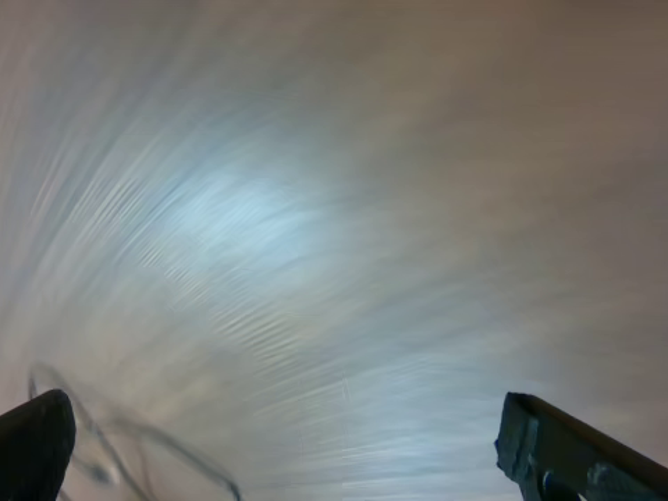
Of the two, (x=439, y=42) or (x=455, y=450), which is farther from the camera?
(x=455, y=450)

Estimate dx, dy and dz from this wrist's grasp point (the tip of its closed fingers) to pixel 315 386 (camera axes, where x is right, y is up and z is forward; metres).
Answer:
(-0.002, -0.040, 0.155)

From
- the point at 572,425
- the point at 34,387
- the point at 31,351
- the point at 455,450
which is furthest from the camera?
the point at 34,387

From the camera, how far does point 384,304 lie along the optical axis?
20.5cm

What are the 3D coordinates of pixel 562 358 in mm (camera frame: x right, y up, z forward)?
(88, -42, 183)

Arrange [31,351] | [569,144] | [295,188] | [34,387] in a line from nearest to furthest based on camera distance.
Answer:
[569,144] < [295,188] < [31,351] < [34,387]

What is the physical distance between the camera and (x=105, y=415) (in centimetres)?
38.2

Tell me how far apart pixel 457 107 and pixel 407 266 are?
0.218ft

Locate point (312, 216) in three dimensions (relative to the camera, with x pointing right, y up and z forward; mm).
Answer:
(-10, 15, 200)

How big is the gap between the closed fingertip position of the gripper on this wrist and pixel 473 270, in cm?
11.1

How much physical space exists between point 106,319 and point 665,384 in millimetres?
314

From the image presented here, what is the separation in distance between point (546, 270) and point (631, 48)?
74 mm

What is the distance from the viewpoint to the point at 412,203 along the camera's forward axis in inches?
7.04

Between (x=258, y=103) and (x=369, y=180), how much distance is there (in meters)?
0.056

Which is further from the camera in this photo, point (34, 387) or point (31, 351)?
point (34, 387)

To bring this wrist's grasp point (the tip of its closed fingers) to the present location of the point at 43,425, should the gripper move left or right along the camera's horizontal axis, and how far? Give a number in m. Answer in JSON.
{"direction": "left", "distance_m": 0.045}

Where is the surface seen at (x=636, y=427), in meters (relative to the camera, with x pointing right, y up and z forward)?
(0.116, -0.069, 0.184)

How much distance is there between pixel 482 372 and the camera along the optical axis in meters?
0.201

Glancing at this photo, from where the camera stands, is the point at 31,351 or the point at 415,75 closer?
the point at 415,75

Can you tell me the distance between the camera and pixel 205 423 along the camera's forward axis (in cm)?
31.6

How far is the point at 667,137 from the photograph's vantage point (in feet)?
0.454

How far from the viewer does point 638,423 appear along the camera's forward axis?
18.3 centimetres

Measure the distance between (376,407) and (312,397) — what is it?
3.8 centimetres

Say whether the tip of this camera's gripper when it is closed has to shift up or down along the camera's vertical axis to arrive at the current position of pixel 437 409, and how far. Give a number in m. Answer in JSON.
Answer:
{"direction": "down", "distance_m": 0.042}

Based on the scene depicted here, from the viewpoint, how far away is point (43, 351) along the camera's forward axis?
0.377 m

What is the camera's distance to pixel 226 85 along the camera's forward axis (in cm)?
18.7
